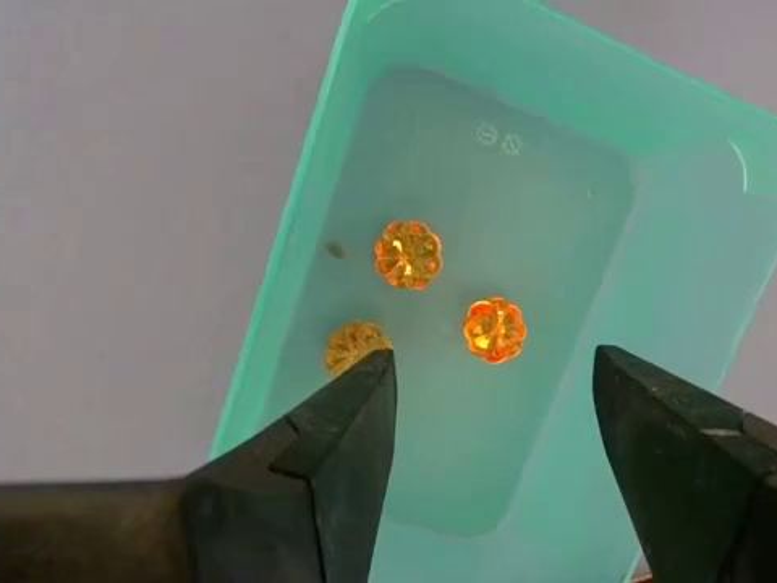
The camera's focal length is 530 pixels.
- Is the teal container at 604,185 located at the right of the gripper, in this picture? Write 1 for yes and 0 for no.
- 1
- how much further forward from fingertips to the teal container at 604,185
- 101 mm
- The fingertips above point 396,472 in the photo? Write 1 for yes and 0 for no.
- 1
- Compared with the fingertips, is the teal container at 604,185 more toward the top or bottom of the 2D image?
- top
